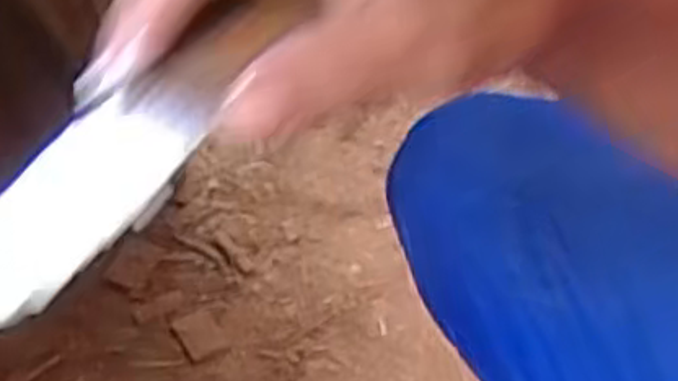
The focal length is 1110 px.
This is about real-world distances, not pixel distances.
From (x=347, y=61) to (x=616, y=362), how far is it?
372mm

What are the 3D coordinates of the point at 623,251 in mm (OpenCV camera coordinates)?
(155, 33, 618)

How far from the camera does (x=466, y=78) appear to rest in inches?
12.31

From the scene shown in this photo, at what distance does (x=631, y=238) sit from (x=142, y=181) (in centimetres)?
41.1

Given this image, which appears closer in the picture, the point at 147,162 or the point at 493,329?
the point at 147,162

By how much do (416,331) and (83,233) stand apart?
2.612 ft

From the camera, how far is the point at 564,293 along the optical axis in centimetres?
62.2

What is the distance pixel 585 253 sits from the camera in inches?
24.47

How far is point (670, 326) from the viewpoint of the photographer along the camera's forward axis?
1.982ft

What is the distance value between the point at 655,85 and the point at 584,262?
0.221 meters

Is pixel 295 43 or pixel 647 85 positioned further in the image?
pixel 647 85

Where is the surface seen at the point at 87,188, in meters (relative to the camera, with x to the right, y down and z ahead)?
(-0.059, -0.001, 0.257)

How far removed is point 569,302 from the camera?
2.037 ft

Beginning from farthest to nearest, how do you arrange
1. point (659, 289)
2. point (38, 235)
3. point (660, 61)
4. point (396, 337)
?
point (396, 337) → point (659, 289) → point (660, 61) → point (38, 235)

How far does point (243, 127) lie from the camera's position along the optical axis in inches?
11.33

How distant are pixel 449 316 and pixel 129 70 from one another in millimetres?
395

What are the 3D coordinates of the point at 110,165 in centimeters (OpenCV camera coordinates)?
(-5.5, -0.6, 26.5)

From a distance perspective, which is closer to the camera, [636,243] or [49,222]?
[49,222]

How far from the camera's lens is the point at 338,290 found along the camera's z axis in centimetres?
105.1

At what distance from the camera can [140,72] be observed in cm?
28.9

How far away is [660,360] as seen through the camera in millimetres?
601

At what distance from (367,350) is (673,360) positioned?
0.446 metres

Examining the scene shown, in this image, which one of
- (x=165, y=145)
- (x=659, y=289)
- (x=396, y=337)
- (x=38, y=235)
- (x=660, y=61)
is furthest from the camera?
(x=396, y=337)
